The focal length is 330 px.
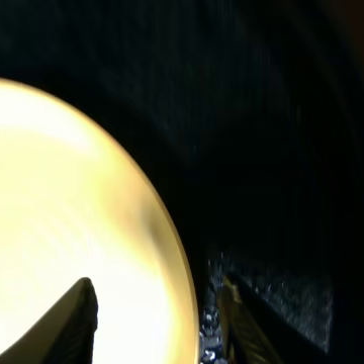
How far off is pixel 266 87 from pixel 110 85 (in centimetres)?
6.2

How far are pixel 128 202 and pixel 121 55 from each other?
2.41 inches

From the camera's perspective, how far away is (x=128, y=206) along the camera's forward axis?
4.80 inches

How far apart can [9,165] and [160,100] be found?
66mm

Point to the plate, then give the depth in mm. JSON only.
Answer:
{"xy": [1, 222], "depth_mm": 122}

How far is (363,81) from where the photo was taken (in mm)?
127

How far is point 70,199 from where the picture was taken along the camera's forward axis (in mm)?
121

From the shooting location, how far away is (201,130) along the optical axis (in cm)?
13.2

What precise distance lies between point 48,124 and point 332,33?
113mm

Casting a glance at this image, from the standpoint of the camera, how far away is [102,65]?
0.440 ft

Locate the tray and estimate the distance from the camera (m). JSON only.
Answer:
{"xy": [284, 152], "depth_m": 0.129}

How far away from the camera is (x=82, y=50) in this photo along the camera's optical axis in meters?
0.134

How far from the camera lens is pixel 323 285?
0.128 meters

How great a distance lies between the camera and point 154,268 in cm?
12.1

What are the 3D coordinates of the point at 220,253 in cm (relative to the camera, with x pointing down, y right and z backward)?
(2.8, 1.5, -13.2)

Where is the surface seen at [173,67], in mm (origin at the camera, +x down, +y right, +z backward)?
(-46, -4, -132)
